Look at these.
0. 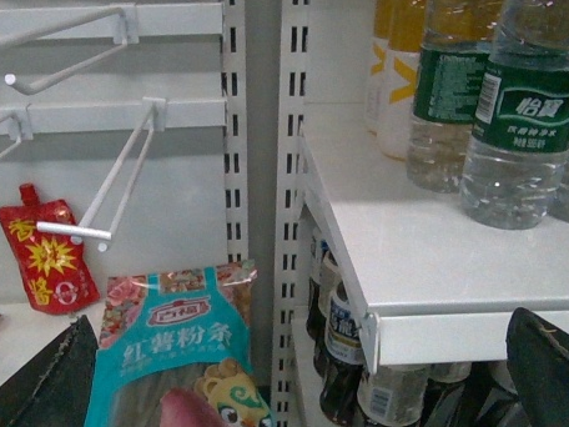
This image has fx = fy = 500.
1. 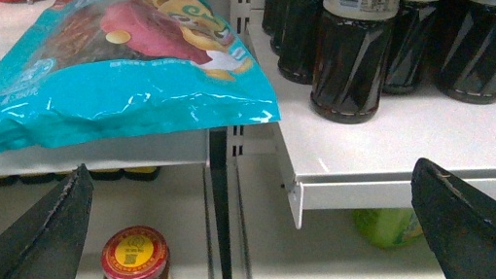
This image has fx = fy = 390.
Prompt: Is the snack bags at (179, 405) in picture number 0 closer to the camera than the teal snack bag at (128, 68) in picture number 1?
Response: no

